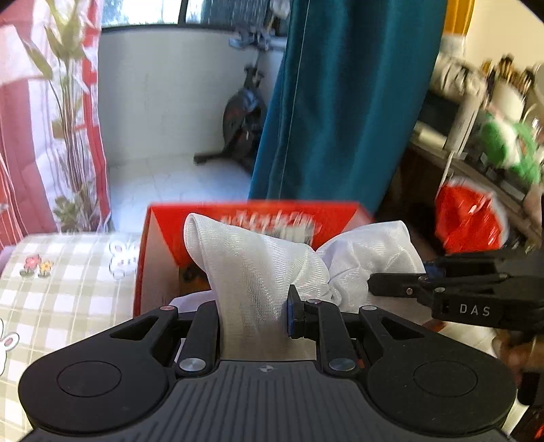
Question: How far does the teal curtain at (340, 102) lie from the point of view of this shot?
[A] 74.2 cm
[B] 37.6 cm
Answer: [B] 37.6 cm

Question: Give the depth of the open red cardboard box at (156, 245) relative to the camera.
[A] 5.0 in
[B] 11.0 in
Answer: [B] 11.0 in

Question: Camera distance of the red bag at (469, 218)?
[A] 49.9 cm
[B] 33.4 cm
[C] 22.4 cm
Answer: [B] 33.4 cm

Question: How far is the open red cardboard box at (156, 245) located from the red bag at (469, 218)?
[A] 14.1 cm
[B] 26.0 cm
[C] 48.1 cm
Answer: [C] 48.1 cm

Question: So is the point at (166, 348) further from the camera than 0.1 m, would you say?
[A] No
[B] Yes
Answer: [A] No

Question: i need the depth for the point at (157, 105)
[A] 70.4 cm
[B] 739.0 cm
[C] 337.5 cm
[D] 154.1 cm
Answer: [D] 154.1 cm

